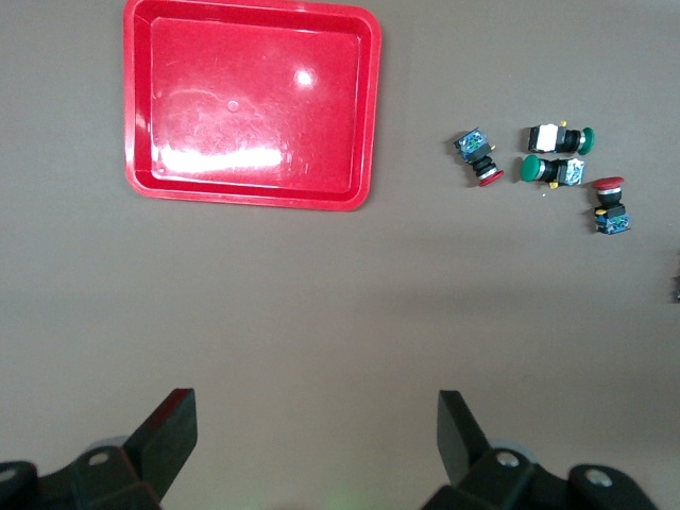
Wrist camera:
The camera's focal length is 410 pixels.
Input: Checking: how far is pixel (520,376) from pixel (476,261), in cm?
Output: 20.5 cm
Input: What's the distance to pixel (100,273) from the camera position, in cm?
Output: 60.5 cm
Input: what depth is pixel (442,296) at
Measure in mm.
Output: 631 mm
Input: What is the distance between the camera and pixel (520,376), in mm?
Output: 659 mm
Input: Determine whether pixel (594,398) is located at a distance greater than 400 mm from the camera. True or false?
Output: true
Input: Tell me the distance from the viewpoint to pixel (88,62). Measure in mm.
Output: 555 mm
